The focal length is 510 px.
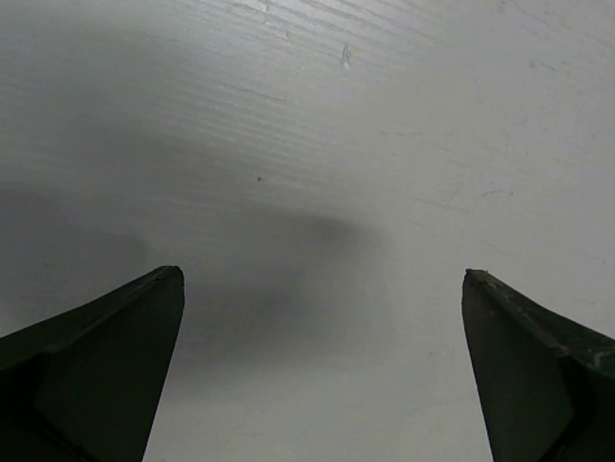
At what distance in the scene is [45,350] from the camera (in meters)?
0.088

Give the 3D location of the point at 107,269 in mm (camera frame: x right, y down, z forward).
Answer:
(-68, 13, 177)

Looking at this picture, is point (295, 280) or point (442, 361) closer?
point (295, 280)

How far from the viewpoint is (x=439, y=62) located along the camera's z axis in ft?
0.593

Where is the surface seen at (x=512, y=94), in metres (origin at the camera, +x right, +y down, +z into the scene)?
(0.081, -0.054, 0.195)

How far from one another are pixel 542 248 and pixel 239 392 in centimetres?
15.3

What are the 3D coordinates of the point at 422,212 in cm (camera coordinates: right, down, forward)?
(4.7, -0.8, 20.4)

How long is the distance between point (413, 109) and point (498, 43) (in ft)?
0.135

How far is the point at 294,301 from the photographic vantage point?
204mm

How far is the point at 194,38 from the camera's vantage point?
0.155m

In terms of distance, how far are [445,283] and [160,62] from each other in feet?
0.481

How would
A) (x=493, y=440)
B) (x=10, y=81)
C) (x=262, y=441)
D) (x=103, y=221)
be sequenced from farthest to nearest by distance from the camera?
(x=262, y=441)
(x=103, y=221)
(x=10, y=81)
(x=493, y=440)

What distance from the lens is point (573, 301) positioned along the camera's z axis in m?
0.254

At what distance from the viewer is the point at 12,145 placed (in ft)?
0.504

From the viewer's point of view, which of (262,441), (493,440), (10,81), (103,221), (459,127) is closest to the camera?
(493,440)

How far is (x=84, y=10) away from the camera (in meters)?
0.145

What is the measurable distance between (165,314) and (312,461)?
143mm

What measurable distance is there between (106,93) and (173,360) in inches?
4.02

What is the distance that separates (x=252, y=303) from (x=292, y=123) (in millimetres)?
72

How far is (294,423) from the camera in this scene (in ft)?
0.758

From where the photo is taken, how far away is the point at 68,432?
0.093m

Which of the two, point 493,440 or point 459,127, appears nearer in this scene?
point 493,440

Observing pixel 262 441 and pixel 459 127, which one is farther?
pixel 262 441
